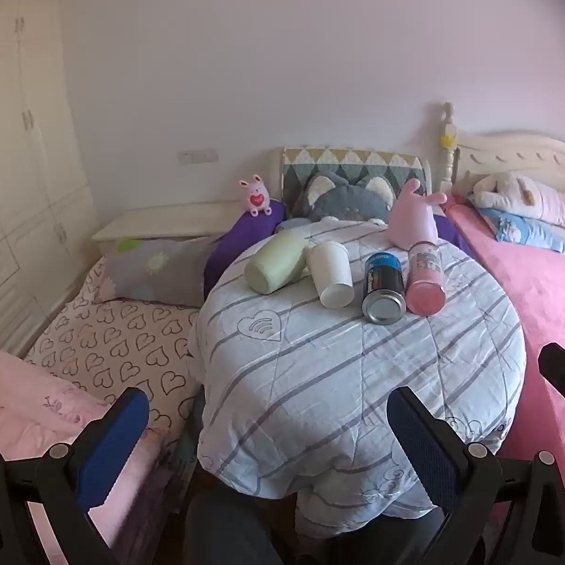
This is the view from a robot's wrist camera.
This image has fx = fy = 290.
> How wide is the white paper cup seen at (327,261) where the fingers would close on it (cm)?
5.9cm wide.
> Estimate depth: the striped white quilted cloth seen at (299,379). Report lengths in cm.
Somewhere near 34.0cm.
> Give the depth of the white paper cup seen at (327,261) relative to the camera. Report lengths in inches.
The camera is 17.1in from the white paper cup seen at (327,261).
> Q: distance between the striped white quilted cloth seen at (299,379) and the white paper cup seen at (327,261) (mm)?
I'd say 192mm.
